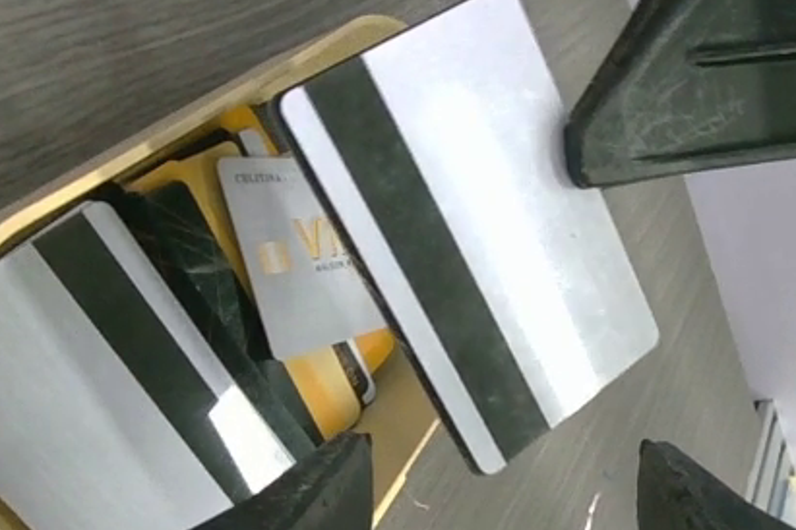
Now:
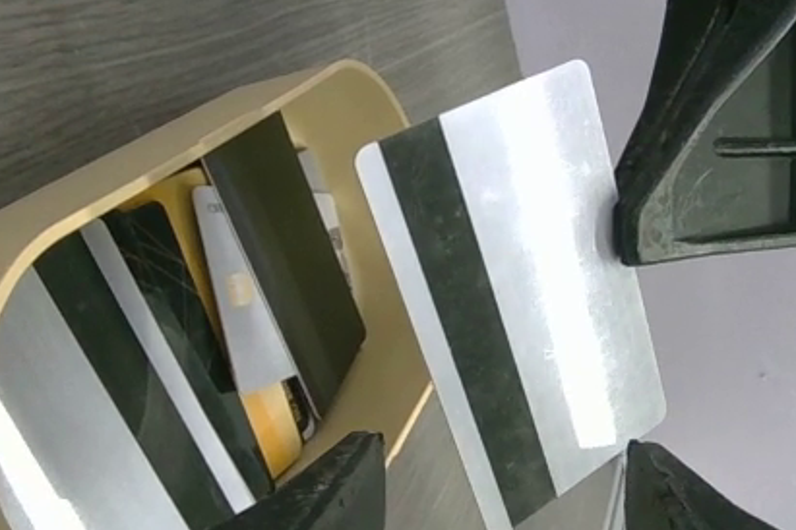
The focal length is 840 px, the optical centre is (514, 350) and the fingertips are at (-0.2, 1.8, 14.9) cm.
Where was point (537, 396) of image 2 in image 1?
[507, 328]
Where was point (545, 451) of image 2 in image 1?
[528, 383]
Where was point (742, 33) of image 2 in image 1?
out of view
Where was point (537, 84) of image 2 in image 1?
[458, 13]
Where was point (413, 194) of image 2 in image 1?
[347, 134]
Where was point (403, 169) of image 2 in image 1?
[333, 110]
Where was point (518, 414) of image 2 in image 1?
[492, 346]
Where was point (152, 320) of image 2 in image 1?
[170, 296]
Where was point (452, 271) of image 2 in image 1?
[399, 207]
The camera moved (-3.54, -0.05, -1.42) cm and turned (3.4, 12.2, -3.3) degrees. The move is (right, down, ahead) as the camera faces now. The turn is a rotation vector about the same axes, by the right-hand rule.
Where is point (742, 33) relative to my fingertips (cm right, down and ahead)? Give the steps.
In image 1: out of view, so can't triangulate
Depth by eye ≈ 19.0 cm
Right of the camera = (x − centre x) × depth / focal length = (742 − 514) × 19.0 / 840 = 5.2 cm
Down from the camera = (y − centre y) × depth / focal length = (33 − 350) × 19.0 / 840 = -7.2 cm
From the fingertips = (right, down, depth) − fingertips = (5.2, -7.2, 19.0) − (-0.2, 1.8, 14.9) = (5.4, -9.0, 4.1) cm
Is that point where the fingertips would close? no
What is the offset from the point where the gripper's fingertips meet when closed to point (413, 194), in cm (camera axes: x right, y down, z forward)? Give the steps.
In image 1: (347, 134)
Lens distortion: small
Corrected for the turn = (347, 134) rotated by (-3.4, -12.2, 3.3) degrees = (166, 159)
Disparity in x = 166 − 413 = -247 px
Pixels from centre = 166 − 514 = -348 px
Depth = (focal length × move right − pixels from centre × move ahead) / disparity = (840 × (-3.54) − (-348) × (-1.42)) / (-247) = (-2973.6 − 494.16) / (-247) = -3467.76 / (-247) = 14.0 cm
Right of the camera = (x − centre x) × depth / focal length = (413 − 514) × 14.0 / 840 = -1.7 cm
Down from the camera = (y − centre y) × depth / focal length = (194 − 350) × 14.0 / 840 = -2.6 cm
From the fingertips = (right, down, depth) − fingertips = (-1.7, -2.6, 14.0) − (-0.2, 1.8, 14.9) = (-1.5, -4.4, -0.9) cm
Is that point where the fingertips would close? no
